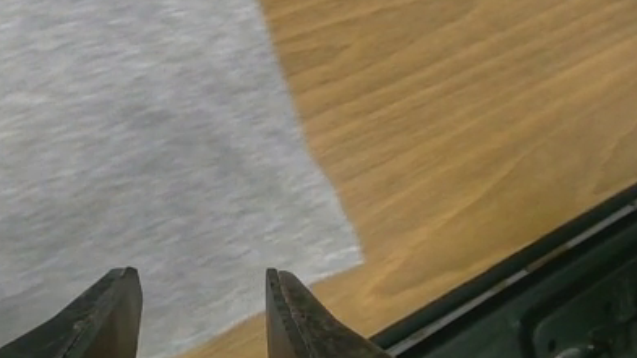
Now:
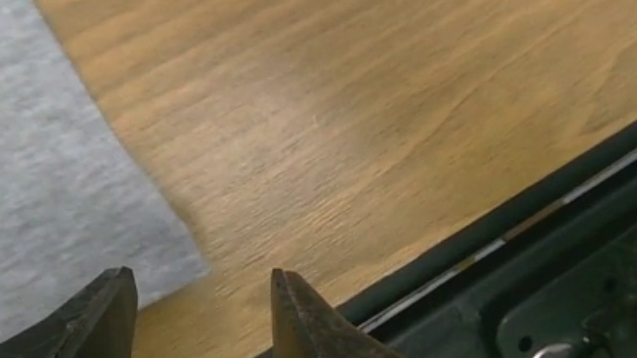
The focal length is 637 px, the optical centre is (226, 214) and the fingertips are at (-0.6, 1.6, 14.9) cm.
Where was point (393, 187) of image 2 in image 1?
[475, 215]
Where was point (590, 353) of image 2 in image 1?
[596, 357]
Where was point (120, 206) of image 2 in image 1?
[313, 204]
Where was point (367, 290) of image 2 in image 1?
[452, 292]
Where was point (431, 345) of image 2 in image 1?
[485, 343]
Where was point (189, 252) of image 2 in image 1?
[352, 244]
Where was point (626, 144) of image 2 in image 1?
[613, 207]
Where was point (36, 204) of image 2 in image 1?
[252, 196]
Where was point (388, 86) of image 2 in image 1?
[478, 141]
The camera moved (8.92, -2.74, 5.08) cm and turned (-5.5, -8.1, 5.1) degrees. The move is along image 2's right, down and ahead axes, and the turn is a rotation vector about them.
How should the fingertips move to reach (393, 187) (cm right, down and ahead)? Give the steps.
In image 1: (475, 215)
Lens distortion: small
Corrected for the turn = (475, 215) rotated by (5.5, 8.1, -5.1) degrees = (584, 123)
Parallax in x = 584 - 393 = 191 px
Pixels from centre = 584 - 226 = 358 px
Depth = (focal length * move right - pixels from centre * move ahead) / parallax = (637 * 8.92 - 358 * 5.08) / 191 = (5682.04 - 1818.64) / 191 = 3863.4 / 191 = 20.2 cm
Right of the camera = (x - centre x) * depth / focal length = (393 - 226) * 20.2 / 637 = 5.3 cm
Down from the camera = (y - centre y) * depth / focal length = (187 - 214) * 20.2 / 637 = -0.9 cm
Offset = (right, down, depth) - fingertips = (5.3, -0.9, 20.2) - (-0.6, 1.6, 14.9) = (5.9, -2.5, 5.3) cm
Is that point where the fingertips would close? no
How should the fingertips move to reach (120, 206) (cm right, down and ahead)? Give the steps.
In image 1: (313, 204)
Lens distortion: small
Corrected for the turn = (313, 204) rotated by (5.5, 8.1, -5.1) degrees = (404, 129)
Parallax in x = 404 - 120 = 284 px
Pixels from centre = 404 - 226 = 178 px
Depth = (focal length * move right - pixels from centre * move ahead) / parallax = (637 * 8.92 - 178 * 5.08) / 284 = (5682.04 - 904.24) / 284 = 4777.8 / 284 = 16.8 cm
Right of the camera = (x - centre x) * depth / focal length = (120 - 226) * 16.8 / 637 = -2.8 cm
Down from the camera = (y - centre y) * depth / focal length = (206 - 214) * 16.8 / 637 = -0.2 cm
Offset = (right, down, depth) - fingertips = (-2.8, -0.2, 16.8) - (-0.6, 1.6, 14.9) = (-2.2, -1.8, 1.9) cm
Is that point where the fingertips would close? no
